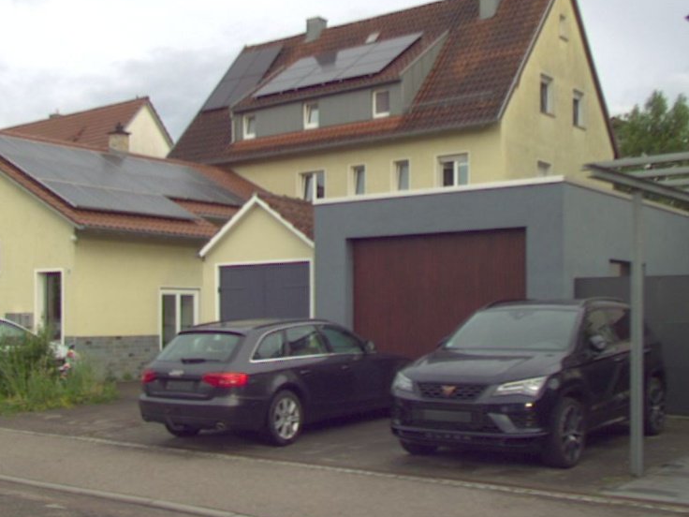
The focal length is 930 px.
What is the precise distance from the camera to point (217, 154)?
107ft

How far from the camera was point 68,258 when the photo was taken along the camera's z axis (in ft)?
68.1

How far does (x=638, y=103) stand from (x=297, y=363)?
130ft

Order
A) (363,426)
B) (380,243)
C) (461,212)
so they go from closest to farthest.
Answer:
(363,426), (461,212), (380,243)

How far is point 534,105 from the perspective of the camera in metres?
28.7

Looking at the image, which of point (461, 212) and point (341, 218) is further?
point (341, 218)

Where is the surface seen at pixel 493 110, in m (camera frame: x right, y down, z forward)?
(4.11, -3.99, 26.62)

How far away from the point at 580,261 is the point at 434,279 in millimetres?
2254

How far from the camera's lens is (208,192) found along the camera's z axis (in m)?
26.6

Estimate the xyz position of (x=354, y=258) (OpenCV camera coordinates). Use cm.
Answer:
(16, 0, 1577)

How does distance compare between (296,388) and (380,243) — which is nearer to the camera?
(296,388)

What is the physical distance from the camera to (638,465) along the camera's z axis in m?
8.82

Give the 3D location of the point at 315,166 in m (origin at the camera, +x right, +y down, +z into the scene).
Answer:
(-0.95, -2.89, 30.56)

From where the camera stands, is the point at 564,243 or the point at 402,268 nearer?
the point at 564,243

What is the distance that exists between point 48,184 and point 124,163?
4947 mm

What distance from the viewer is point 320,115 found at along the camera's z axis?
3049cm

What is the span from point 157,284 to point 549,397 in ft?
50.8

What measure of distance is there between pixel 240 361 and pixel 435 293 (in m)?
5.30

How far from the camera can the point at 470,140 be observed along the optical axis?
2734 centimetres

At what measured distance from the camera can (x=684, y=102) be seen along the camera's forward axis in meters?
45.1

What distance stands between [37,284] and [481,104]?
1321 centimetres

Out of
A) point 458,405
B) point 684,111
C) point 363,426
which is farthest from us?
point 684,111

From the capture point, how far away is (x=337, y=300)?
15682 mm
